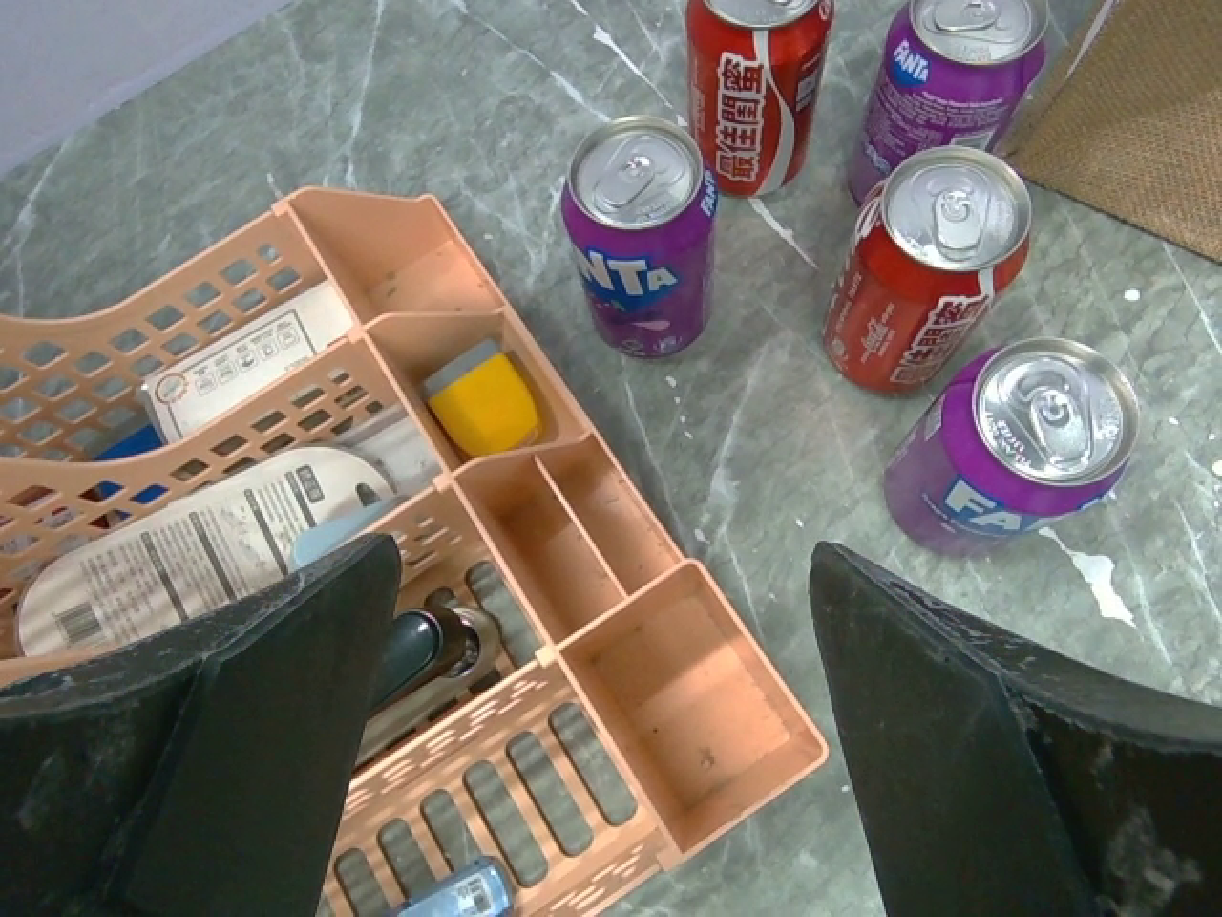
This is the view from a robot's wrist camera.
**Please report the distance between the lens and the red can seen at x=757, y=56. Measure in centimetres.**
32.0 centimetres, roughly.

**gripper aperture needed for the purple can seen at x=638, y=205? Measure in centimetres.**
roughly 5.8 centimetres

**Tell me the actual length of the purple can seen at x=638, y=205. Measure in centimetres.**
Roughly 11.5 centimetres at its longest.

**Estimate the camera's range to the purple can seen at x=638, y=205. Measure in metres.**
It's roughly 0.294 metres from the lens.

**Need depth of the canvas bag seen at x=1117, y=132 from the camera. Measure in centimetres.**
Approximately 36.6 centimetres.

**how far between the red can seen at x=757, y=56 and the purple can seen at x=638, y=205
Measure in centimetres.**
They're about 9.4 centimetres apart.

